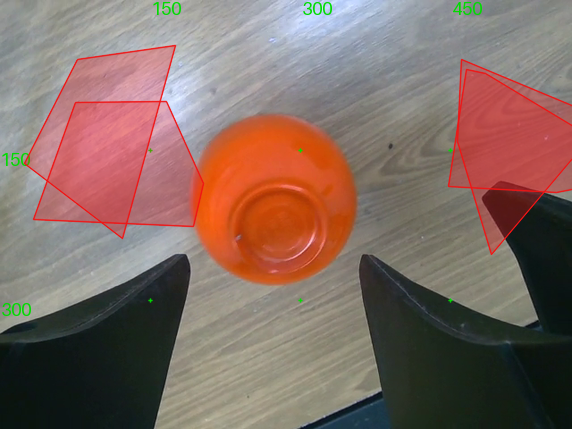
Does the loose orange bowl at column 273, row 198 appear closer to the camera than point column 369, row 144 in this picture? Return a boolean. true
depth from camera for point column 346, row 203 roughly 198 mm
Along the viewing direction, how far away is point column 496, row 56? roughly 221 mm
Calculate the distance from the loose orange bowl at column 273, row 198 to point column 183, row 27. roughly 114 mm
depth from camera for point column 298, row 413 roughly 309 mm
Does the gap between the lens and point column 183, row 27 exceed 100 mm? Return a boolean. true
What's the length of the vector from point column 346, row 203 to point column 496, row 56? roughly 140 mm
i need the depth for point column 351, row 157 roughly 234 mm
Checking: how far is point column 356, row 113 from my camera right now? roughly 225 mm
